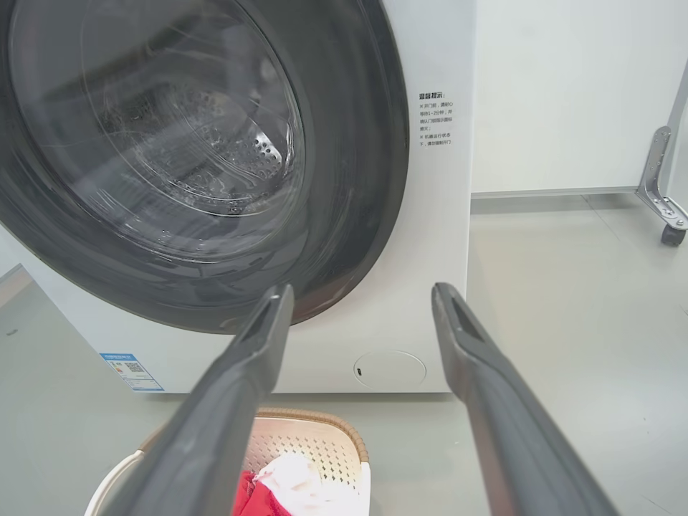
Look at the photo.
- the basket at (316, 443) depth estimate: 0.439 meters
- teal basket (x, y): Not visible
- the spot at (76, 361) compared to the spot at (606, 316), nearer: The spot at (606, 316)
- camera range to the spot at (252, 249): 0.441 meters
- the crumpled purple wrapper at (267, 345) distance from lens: No crumpled purple wrapper in this image
